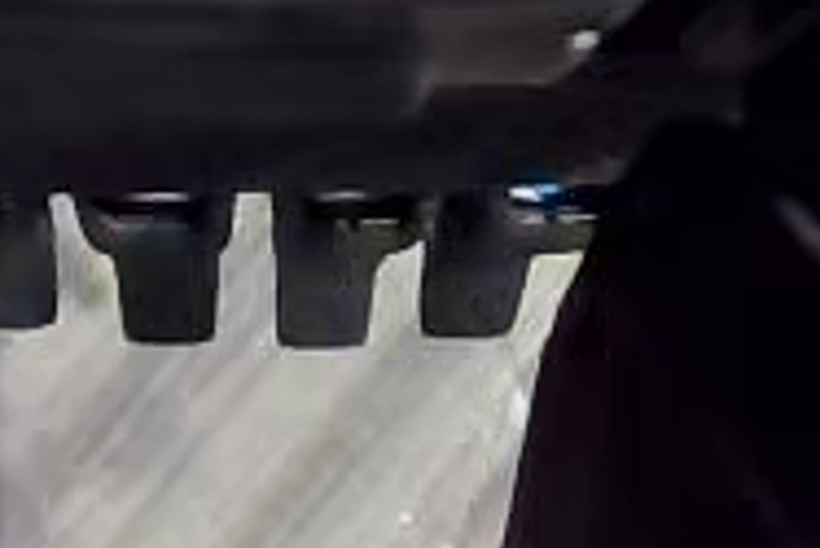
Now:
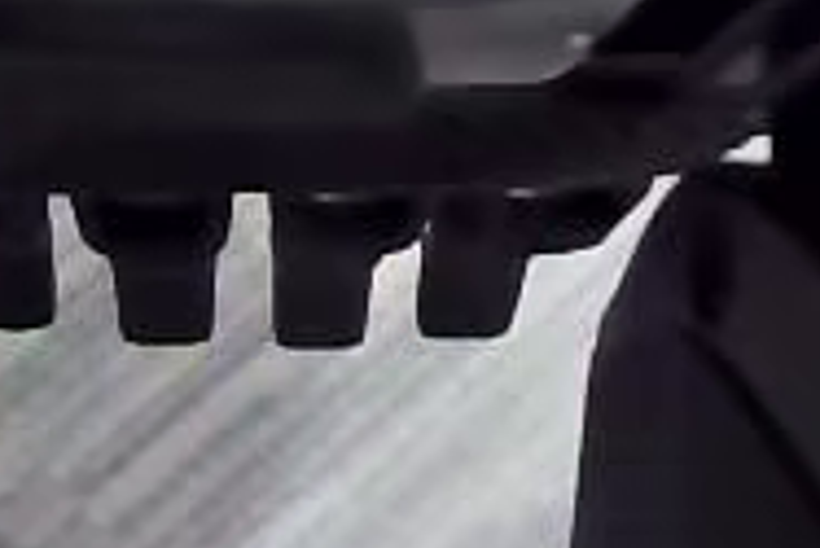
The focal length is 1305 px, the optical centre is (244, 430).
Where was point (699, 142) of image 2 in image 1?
on the gripper
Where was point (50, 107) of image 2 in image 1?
on the gripper
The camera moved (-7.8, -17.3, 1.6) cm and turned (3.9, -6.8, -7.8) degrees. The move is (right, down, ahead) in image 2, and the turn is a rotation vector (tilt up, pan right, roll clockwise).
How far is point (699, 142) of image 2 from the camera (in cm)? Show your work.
Same point in image 1: it moves with the camera, so can't triangulate
Depth ≈ 6.6 cm
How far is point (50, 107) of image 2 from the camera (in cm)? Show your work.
Same point in image 1: it moves with the camera, so can't triangulate
Depth ≈ 6.4 cm
